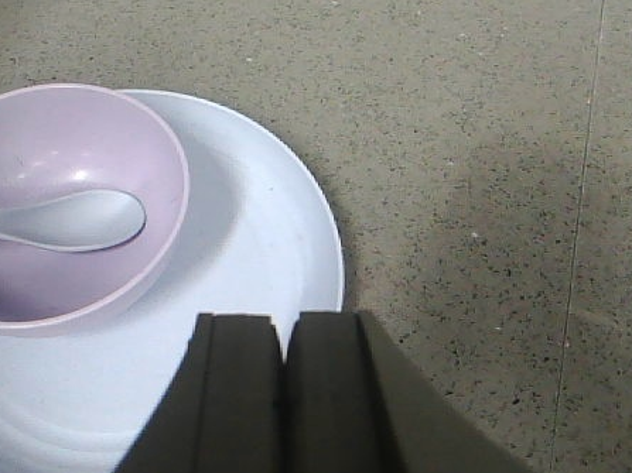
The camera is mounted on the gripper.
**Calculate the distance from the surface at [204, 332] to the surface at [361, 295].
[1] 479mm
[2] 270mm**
2

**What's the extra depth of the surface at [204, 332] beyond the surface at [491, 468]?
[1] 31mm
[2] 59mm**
1

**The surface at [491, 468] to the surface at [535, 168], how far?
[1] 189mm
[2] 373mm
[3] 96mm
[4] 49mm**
2

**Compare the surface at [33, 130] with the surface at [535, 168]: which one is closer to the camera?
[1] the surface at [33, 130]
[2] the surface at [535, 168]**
1

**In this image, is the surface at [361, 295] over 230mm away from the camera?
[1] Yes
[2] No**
1

